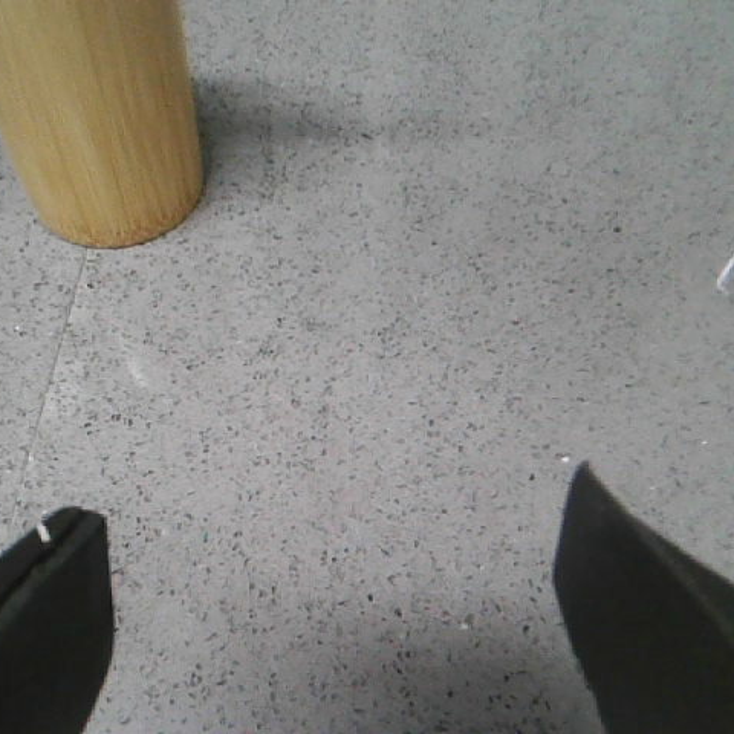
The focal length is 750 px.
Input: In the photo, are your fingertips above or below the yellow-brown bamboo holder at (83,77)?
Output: below
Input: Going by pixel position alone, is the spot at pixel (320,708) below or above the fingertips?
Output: below
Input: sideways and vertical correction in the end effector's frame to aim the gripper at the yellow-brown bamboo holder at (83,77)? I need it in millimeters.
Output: left 84 millimeters, up 67 millimeters
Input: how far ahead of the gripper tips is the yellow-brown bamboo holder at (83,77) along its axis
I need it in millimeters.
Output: 179 millimeters
